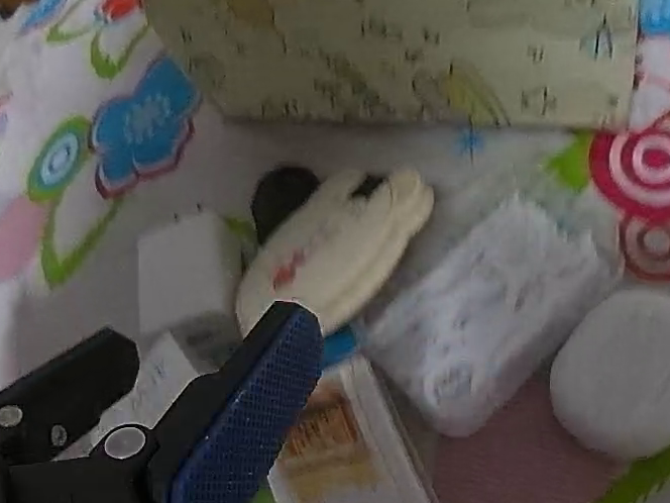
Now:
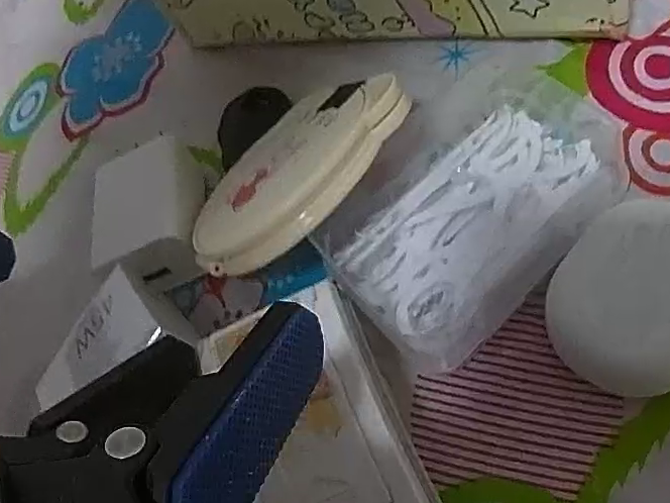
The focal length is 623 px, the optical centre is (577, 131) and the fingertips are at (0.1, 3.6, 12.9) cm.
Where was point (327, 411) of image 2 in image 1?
[367, 469]
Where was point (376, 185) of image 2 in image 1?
[402, 269]
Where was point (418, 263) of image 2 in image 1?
[440, 341]
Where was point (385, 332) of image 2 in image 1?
[413, 400]
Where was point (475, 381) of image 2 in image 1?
[489, 443]
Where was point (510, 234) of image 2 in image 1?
[520, 319]
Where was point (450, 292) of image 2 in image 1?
[468, 367]
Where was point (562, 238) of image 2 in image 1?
[565, 323]
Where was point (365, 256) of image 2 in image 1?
[394, 334]
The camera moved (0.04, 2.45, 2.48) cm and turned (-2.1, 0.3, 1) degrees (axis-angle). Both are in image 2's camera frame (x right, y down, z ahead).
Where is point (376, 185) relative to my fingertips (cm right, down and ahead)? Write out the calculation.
In image 1: (402, 269)
Lens distortion: small
Corrected for the turn = (402, 269) rotated by (2.1, -0.3, -1) degrees = (402, 248)
Shift in y = 248 - 185 = 63 px
Pixels from centre = 248 - 131 = 117 px
Depth = (focal length * move down - pixels from centre * move ahead) / shift = (623 * 2.45 - 117 * 2.48) / 63 = (1526.35 - 290.16) / 63 = 1236.19 / 63 = 19.6 cm
Right of the camera ≈ -6.6 cm
Down from the camera ≈ 1.8 cm
From the fingertips = (right, down, depth) - fingertips = (-6.6, 1.8, 19.6) - (0.1, 3.6, 12.9) = (-6.7, -1.8, 6.7) cm
Between the fingers? no
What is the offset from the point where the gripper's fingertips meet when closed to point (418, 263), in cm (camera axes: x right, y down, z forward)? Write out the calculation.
In image 1: (440, 341)
Lens distortion: too large to triangulate
Depth ≈ 16.2 cm
Right of the camera ≈ -4.3 cm
Down from the camera ≈ 3.5 cm
From the fingertips = (right, down, depth) - fingertips = (-4.3, 3.5, 16.2) - (0.1, 3.6, 12.9) = (-4.4, -0.1, 3.3) cm
Between the fingers? no
